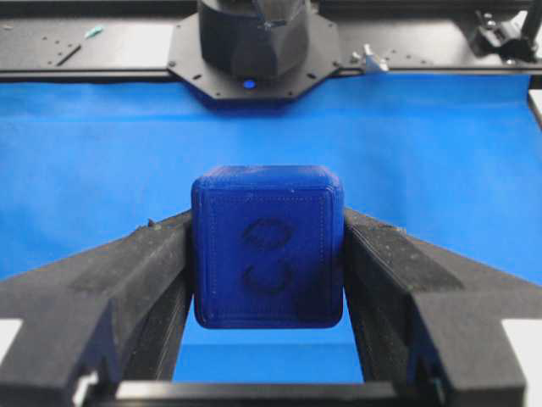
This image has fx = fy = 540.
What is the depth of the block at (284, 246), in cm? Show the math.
True span ~ 3.6 cm
Edge pixels: (192, 247), (341, 246)
Apparent span = sqrt((341 - 192)**2 + (247 - 246)**2) = 149 px
Distance from the camera = focal length * true span / apparent span = 540 * 3.6 / 149 = 13.0 cm
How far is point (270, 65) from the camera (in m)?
0.583
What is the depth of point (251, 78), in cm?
59.3
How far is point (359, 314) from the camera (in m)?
0.137
